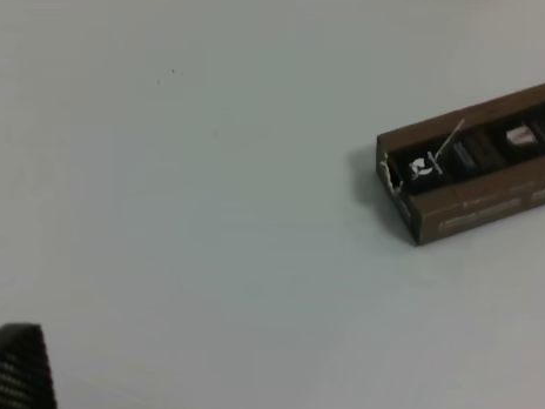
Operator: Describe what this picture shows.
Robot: A narrow, open brown box holding some small dark and white items sits on a pale, mostly empty surface, with a ridged black object at the lower left edge.
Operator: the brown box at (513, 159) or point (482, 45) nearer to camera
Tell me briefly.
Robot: The brown box at (513, 159) is closer to the camera.
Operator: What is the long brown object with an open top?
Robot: It is a narrow box with a few small items inside.
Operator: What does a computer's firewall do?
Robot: Blocks unwanted network traffic
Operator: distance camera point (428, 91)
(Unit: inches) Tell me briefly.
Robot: Depth: 19.9 in.
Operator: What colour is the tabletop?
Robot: The tabletop is a pale greyish white.
